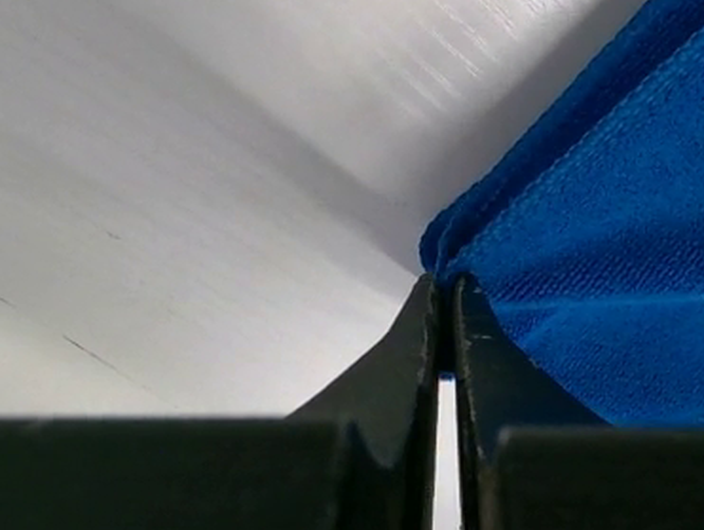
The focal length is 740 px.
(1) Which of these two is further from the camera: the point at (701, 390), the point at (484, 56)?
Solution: the point at (701, 390)
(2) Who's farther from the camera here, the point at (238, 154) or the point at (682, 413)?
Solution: the point at (682, 413)
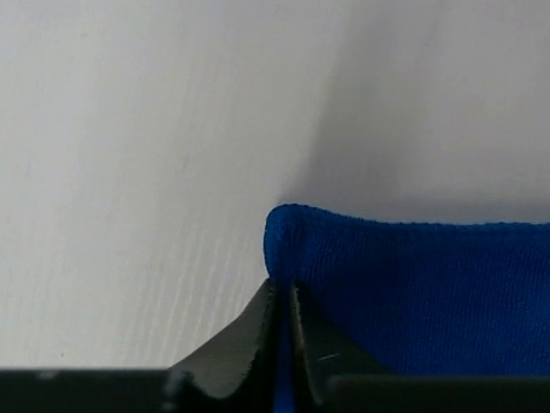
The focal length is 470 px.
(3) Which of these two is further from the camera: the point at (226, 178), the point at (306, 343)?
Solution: the point at (226, 178)
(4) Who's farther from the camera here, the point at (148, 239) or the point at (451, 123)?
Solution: the point at (148, 239)
